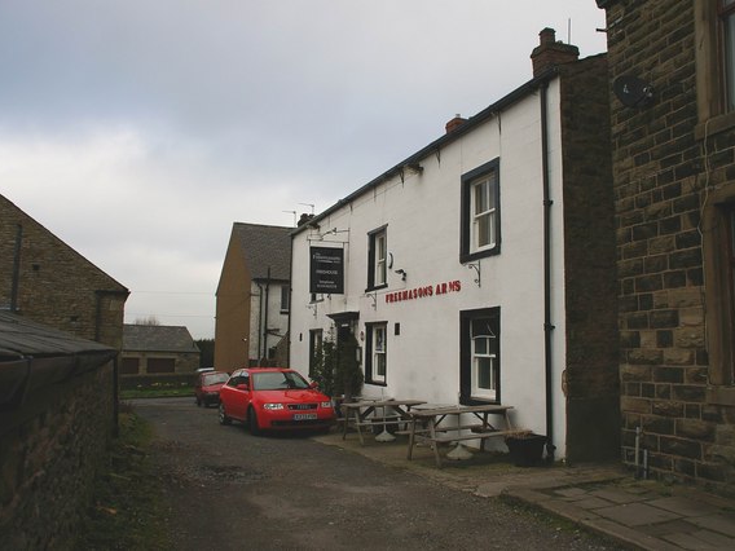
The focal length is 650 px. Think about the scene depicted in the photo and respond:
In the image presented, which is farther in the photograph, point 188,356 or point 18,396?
point 188,356

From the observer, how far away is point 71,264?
24534 millimetres

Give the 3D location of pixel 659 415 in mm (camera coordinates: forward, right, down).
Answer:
(7830, 3533, 1700)

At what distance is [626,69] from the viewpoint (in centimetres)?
871

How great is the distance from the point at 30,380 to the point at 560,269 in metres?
8.95

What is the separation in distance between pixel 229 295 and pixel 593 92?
104 ft

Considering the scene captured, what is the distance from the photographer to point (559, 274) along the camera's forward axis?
10098 millimetres

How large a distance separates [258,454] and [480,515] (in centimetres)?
561

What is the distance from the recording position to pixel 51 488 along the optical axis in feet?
12.6

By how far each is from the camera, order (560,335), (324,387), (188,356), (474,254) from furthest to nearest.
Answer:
(188,356) > (324,387) > (474,254) > (560,335)

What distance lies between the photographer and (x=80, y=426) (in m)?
5.71

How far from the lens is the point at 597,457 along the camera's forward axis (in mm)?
9818

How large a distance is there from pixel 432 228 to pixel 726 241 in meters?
7.39

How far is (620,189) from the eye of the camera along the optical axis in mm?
8662

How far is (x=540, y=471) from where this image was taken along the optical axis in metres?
9.28

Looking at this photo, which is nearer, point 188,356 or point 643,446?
point 643,446

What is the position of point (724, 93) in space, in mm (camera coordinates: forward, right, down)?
(7301, 4023, -2051)

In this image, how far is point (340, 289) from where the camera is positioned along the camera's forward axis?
1856 cm

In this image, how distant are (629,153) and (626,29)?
1.72m

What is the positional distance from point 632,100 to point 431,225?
20.6 feet

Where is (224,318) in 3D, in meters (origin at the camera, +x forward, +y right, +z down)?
(40.18, -8.91, 2.70)

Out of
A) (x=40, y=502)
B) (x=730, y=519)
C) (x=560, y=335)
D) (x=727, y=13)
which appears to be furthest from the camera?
(x=560, y=335)

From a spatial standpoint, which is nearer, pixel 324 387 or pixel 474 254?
pixel 474 254
